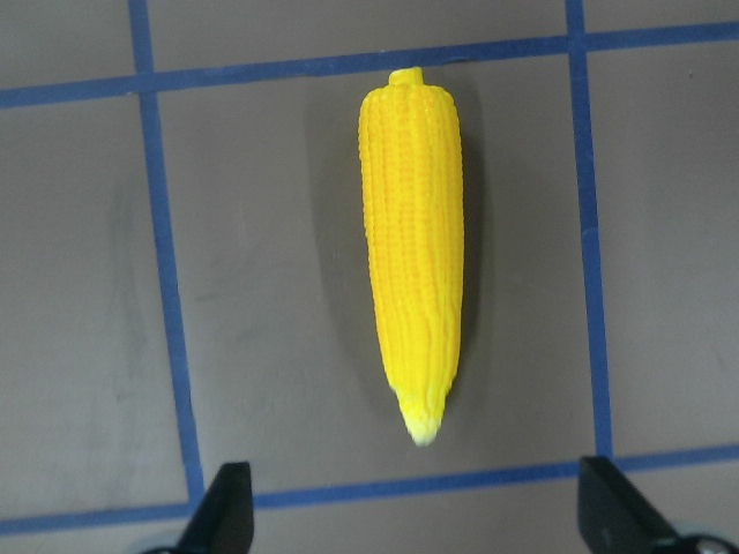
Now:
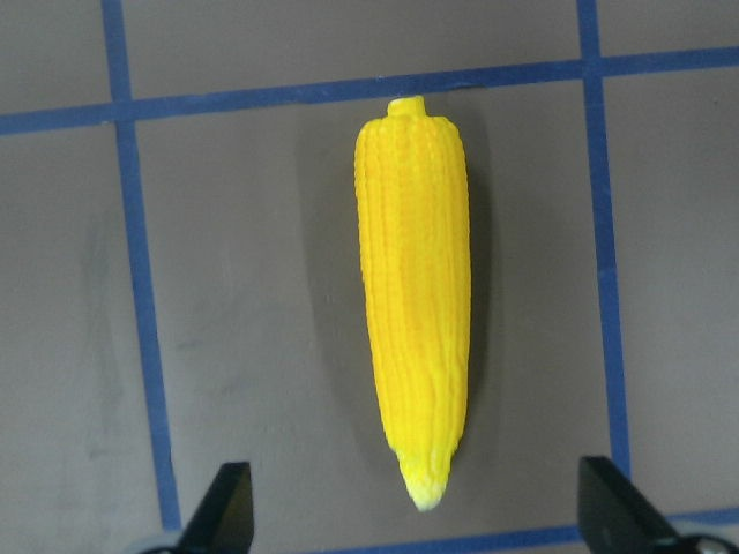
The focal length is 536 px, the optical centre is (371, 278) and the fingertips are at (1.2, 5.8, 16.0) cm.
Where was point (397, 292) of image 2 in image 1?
[397, 243]
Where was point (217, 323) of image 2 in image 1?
[233, 278]
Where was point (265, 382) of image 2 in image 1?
[276, 331]
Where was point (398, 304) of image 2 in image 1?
[398, 254]
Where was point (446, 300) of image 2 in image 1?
[441, 251]
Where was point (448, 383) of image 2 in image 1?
[443, 326]
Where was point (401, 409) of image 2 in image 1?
[400, 350]
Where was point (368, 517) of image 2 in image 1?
[371, 454]
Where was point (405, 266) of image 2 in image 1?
[404, 219]
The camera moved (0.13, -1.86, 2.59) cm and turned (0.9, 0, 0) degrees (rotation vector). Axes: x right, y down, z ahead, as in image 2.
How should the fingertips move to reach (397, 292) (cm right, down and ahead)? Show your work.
Same point in image 1: (397, 243)
Lens distortion: small
With the camera's turn undone = (397, 243) rotated by (-0.9, 0, 0) degrees = (397, 251)
Disparity in y = 251 - 292 = -41 px
Pixels from centre = 251 - 278 = -27 px
Depth = (focal length * move down - pixels from centre * move ahead) / disparity = (536 * (-1.86) - (-27) * 2.59) / (-41) = (-996.96 - (-69.93)) / (-41) = -927.03 / (-41) = 22.6 cm
Right of the camera = (x - centre x) * depth / focal length = (397 - 371) * 22.6 / 536 = 1.1 cm
Down from the camera = (y - centre y) * depth / focal length = (292 - 278) * 22.6 / 536 = 0.6 cm
From the fingertips = (right, down, depth) - fingertips = (1.1, 0.6, 22.6) - (1.2, 5.8, 16.0) = (-0.1, -5.2, 6.6) cm
Between the fingers? no
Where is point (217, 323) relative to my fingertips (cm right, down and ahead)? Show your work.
Same point in image 1: (233, 278)
Lens distortion: small
With the camera's turn undone = (233, 278) rotated by (-0.9, 0, 0) degrees = (233, 286)
Disparity in y = 286 - 323 = -37 px
Pixels from centre = 286 - 278 = 8 px
Depth = (focal length * move down - pixels from centre * move ahead) / disparity = (536 * (-1.86) - 8 * 2.59) / (-37) = (-996.96 - 20.72) / (-37) = -1017.68 / (-37) = 27.5 cm
Right of the camera = (x - centre x) * depth / focal length = (217 - 371) * 27.5 / 536 = -7.9 cm
Down from the camera = (y - centre y) * depth / focal length = (323 - 278) * 27.5 / 536 = 2.3 cm
From the fingertips = (right, down, depth) - fingertips = (-7.9, 2.3, 27.5) - (1.2, 5.8, 16.0) = (-9.1, -3.5, 11.5) cm
Between the fingers? no
